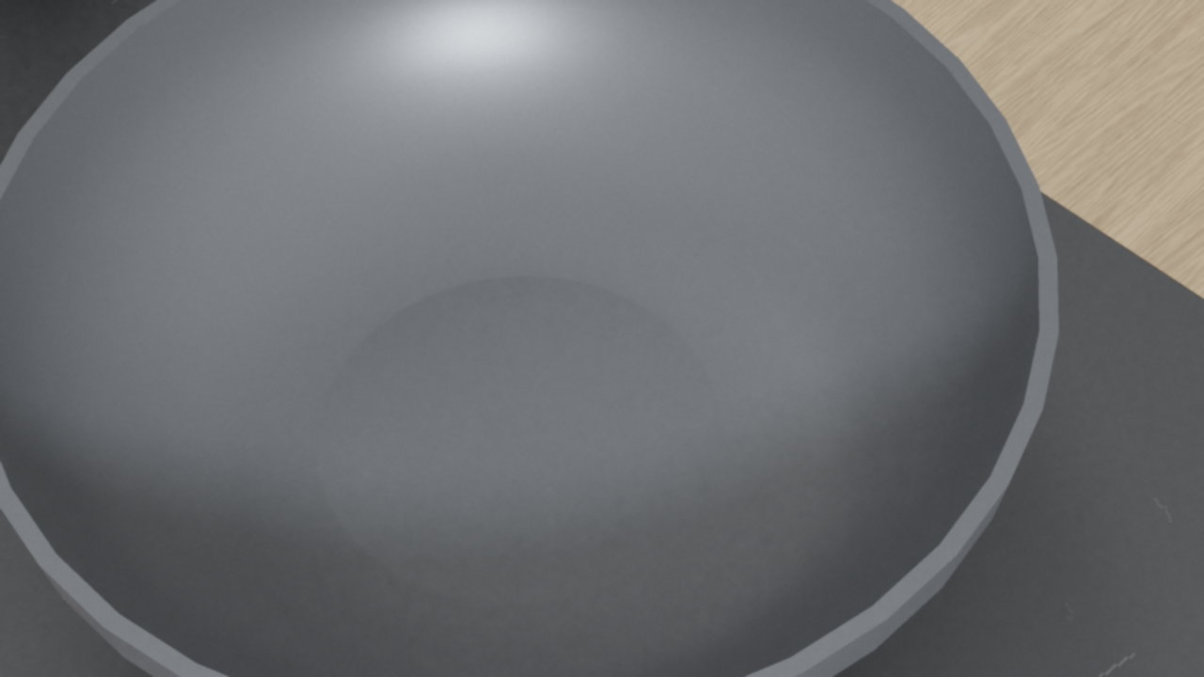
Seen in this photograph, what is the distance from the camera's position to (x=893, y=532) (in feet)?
1.40

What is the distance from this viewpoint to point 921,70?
0.45 m

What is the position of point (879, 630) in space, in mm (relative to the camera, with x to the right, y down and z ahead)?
(40, 42, 383)

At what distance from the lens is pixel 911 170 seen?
0.46 metres

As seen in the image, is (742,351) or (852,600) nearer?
(852,600)

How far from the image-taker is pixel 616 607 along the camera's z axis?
0.44m

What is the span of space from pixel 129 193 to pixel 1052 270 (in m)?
0.16

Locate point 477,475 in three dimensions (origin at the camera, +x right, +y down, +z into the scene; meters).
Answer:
(-0.021, 0.023, 0.454)

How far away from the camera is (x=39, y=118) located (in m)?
0.45

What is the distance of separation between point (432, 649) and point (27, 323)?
0.09m

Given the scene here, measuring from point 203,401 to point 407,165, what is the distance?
62 mm

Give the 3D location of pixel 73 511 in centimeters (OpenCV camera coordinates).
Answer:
(-8.5, 2.8, 42.3)

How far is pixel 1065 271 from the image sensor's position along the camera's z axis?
48.4 cm

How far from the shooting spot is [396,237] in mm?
485

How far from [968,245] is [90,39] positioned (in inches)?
7.37

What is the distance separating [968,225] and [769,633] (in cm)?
8.0

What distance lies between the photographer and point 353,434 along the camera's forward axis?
0.46m

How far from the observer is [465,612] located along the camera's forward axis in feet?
1.43

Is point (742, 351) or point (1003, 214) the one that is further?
point (742, 351)

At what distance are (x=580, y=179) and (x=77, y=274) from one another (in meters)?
0.10
